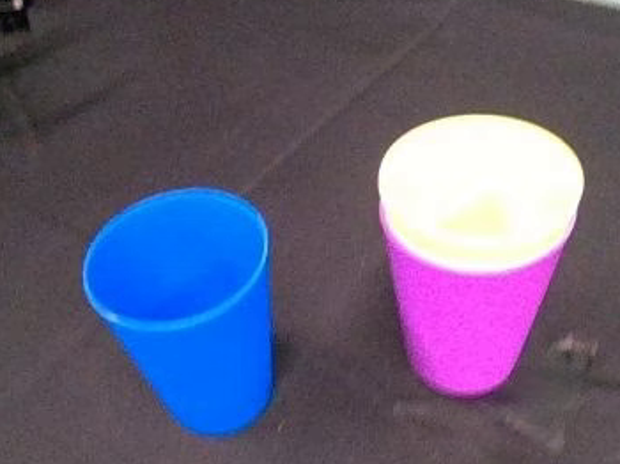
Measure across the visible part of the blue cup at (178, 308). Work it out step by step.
True size ≈ 9.2 cm
Opposite edges: (173, 190), (183, 426)
Size in pixels = √((183 - 173)² + (426 - 190)²) = 236 px
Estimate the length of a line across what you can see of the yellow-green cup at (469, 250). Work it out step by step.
True size ≈ 6.0 cm
Opposite edges: (380, 212), (549, 284)
Size in pixels = √((549 - 380)² + (284 - 212)²) = 184 px
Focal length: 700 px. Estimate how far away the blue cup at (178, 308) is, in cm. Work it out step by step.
Depth = focal length · true size / size in pixels = 700 · 9.2 / 236 = 27.3 cm
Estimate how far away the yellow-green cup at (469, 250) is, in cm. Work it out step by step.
Depth = focal length · true size / size in pixels = 700 · 6.0 / 184 = 22.8 cm
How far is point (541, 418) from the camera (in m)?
0.265
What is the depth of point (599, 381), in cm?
27.3
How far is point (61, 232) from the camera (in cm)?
38.0
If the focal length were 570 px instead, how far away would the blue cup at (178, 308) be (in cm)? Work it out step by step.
Depth = focal length · true size / size in pixels = 570 · 9.2 / 236 = 22.2 cm
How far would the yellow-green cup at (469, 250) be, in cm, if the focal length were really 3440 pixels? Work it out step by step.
Depth = focal length · true size / size in pixels = 3440 · 6.0 / 184 = 112.2 cm
